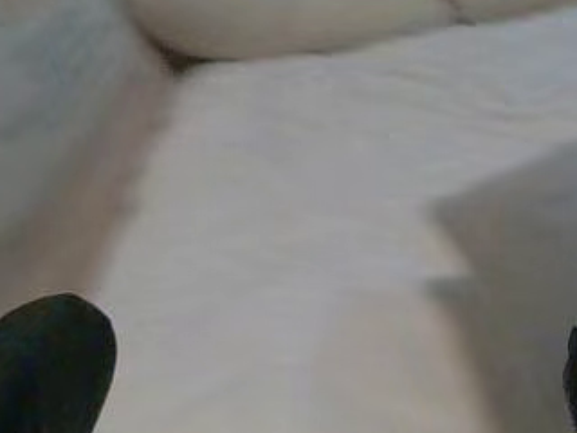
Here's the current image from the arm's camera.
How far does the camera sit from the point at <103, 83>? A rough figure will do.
About 84 centimetres.
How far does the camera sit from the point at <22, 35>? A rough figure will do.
About 68 centimetres.
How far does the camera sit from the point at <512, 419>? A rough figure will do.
About 39 centimetres.
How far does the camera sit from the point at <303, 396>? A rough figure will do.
About 44 centimetres.
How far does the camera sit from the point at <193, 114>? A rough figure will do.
About 94 centimetres.
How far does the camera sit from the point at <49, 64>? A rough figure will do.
About 72 centimetres.
